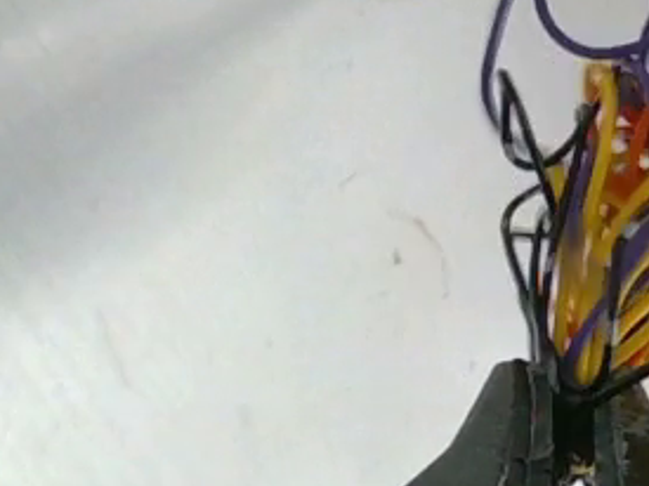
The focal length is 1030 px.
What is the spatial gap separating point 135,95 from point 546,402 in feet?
0.681

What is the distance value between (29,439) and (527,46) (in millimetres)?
223

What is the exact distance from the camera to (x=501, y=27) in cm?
38.2

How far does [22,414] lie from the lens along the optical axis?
0.965ft

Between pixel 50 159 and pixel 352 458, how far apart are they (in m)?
0.143

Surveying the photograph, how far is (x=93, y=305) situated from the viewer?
0.302m

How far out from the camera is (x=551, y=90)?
0.401 meters

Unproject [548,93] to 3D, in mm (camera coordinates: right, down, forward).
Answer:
(89, -60, 401)

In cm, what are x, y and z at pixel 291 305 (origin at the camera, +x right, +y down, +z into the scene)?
(-0.9, 2.0, 34.0)

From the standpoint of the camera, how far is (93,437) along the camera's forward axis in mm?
306

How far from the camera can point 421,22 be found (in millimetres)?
360

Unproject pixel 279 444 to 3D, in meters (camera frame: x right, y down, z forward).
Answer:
(-0.013, 0.065, 0.343)

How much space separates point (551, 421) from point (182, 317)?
0.215m

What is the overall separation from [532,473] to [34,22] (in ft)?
0.738

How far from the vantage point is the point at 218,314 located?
1.066 feet

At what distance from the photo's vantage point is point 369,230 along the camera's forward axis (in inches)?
14.01

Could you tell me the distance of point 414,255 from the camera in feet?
1.208
